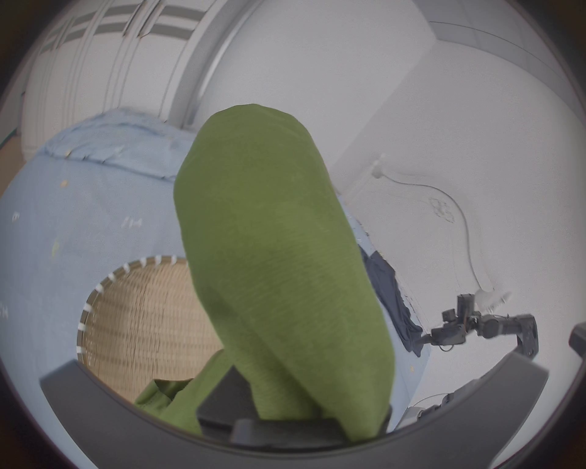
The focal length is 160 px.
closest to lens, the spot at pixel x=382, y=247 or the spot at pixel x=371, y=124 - the spot at pixel x=382, y=247
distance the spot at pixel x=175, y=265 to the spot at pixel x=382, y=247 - 1.27 metres
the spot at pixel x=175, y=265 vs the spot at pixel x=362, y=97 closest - the spot at pixel x=175, y=265
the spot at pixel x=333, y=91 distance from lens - 1.15 metres
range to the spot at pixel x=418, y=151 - 0.97 metres
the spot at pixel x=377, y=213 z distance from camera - 1.20 metres
